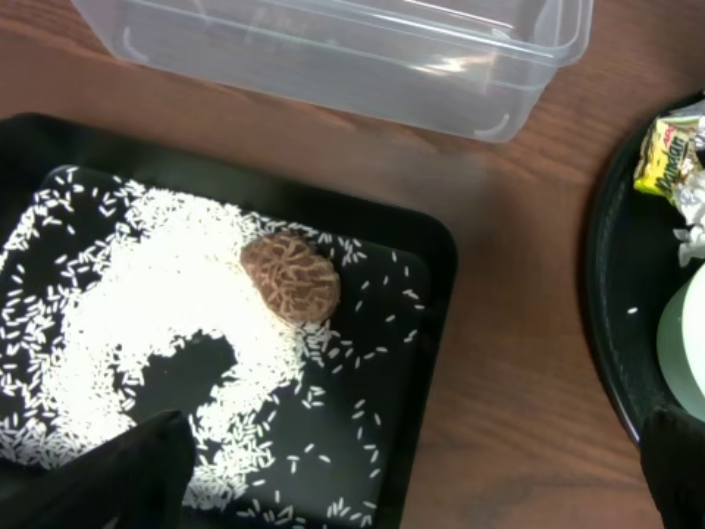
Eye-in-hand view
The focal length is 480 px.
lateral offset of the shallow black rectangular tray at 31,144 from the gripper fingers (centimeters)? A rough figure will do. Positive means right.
-23
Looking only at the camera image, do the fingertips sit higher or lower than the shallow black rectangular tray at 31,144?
Lower
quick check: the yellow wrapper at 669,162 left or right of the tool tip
right
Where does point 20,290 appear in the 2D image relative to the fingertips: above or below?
Above
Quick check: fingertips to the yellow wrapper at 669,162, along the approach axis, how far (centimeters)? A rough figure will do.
25
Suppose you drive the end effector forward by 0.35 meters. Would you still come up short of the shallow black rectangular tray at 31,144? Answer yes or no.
No
